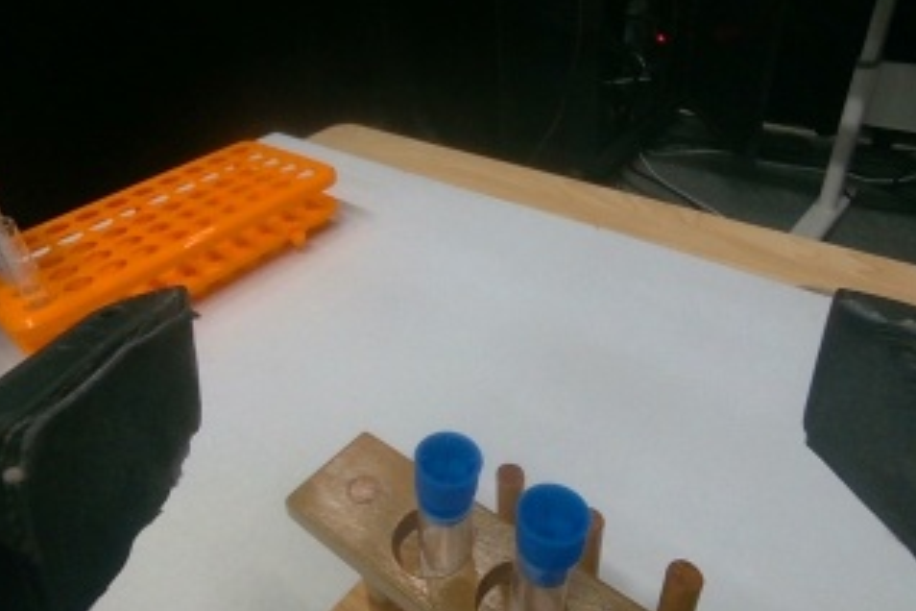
Query: I'd like to know the width of the blue-capped tube at column 447, row 459.
Result: 1.3 cm
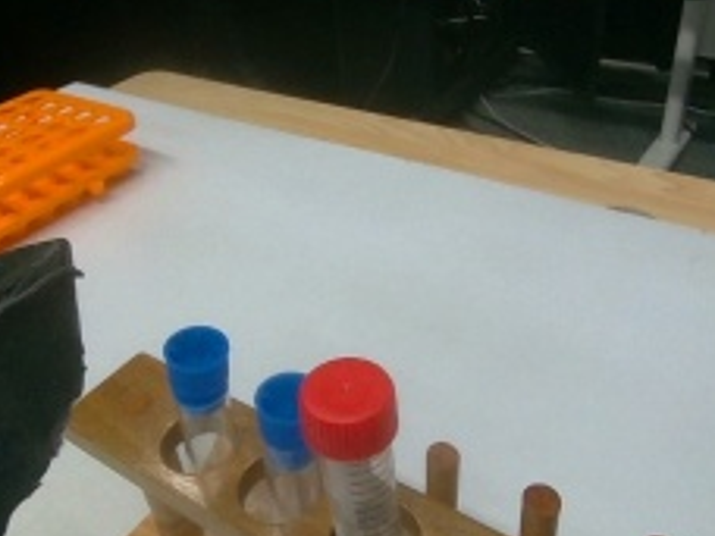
Query: I'd like to know the width of the red cap at column 349, row 393.
Result: 1.9 cm
